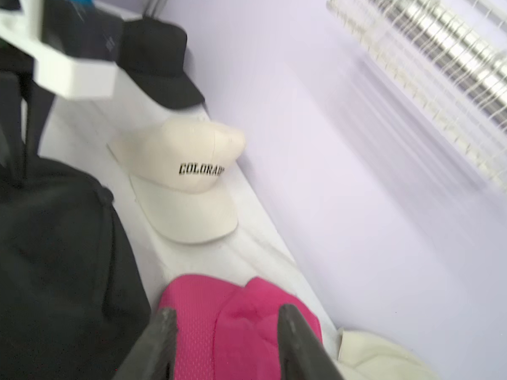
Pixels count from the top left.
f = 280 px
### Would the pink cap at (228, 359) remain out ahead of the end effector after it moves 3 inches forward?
Yes.

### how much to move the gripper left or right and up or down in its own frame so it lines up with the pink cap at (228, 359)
Right: 0.1 inches and down: 8.8 inches.

